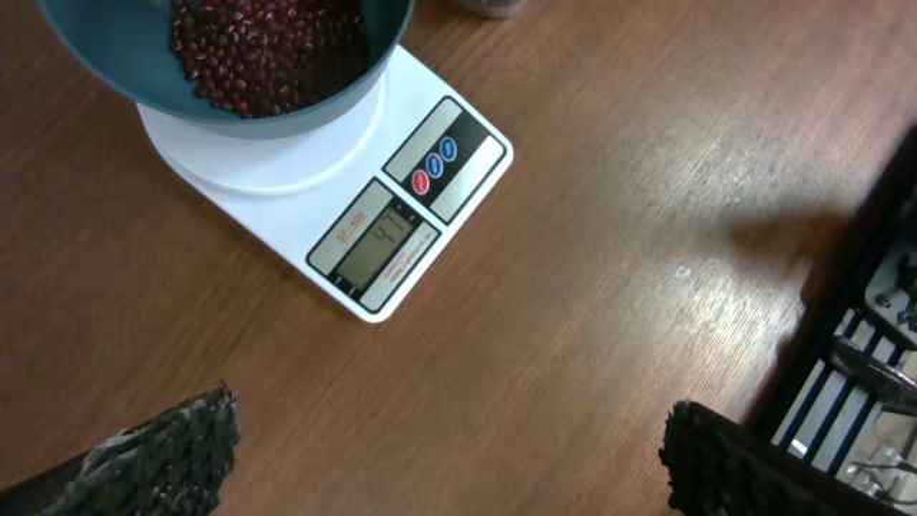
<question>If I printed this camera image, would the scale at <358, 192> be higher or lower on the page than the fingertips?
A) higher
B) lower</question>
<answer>A</answer>
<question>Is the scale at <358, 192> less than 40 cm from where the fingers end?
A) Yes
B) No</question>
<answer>A</answer>
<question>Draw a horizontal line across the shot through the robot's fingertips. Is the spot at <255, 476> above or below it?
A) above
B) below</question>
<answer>B</answer>
